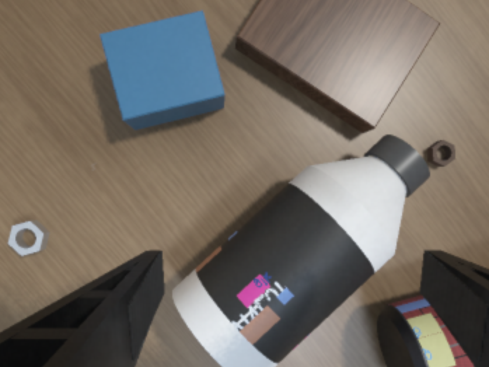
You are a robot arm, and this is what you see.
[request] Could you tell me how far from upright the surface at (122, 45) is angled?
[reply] about 90°
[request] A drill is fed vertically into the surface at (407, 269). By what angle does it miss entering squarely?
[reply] about 0°
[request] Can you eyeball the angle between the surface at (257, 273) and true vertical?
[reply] about 63°
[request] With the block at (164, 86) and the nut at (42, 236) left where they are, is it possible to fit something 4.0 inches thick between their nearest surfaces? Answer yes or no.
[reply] no
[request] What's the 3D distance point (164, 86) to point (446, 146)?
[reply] about 6.1 inches
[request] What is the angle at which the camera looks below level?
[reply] about 86°
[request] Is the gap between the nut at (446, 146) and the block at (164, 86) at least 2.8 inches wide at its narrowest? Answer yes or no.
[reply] yes
